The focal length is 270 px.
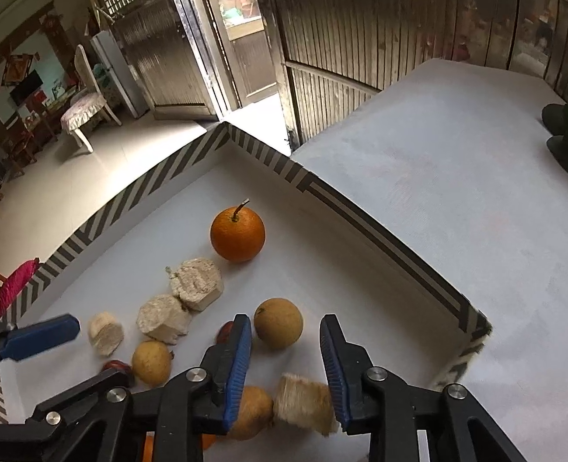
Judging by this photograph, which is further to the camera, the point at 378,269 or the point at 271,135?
the point at 271,135

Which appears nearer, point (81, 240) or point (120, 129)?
point (81, 240)

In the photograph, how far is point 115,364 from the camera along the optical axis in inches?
4.84

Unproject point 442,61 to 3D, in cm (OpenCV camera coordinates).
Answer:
(25.3, -28.2, 31.6)

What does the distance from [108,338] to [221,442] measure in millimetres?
92

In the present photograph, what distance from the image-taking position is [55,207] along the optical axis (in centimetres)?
168.5

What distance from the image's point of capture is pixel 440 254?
14.7 cm

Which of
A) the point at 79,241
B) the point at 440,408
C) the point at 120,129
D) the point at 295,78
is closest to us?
the point at 440,408

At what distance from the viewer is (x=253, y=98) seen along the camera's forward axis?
1.817m

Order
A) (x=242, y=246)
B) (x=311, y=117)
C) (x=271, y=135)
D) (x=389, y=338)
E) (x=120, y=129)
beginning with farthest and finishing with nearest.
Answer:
(x=120, y=129), (x=271, y=135), (x=311, y=117), (x=242, y=246), (x=389, y=338)

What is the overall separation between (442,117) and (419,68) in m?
0.152

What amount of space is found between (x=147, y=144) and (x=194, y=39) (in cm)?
88.5

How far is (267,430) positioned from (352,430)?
6.7 centimetres

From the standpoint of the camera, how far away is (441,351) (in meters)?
0.110

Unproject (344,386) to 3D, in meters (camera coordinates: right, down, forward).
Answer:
(0.019, 0.046, 0.070)

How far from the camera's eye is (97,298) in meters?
0.166

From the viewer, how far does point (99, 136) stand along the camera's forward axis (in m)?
2.206

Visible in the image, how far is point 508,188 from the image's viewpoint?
165 mm

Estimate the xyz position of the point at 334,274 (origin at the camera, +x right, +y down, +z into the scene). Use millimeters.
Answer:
(28, 24, 147)

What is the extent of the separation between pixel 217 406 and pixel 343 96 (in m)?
0.897

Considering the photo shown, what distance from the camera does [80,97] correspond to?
76.27 inches

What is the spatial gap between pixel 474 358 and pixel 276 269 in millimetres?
115

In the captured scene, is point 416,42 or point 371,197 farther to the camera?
point 416,42
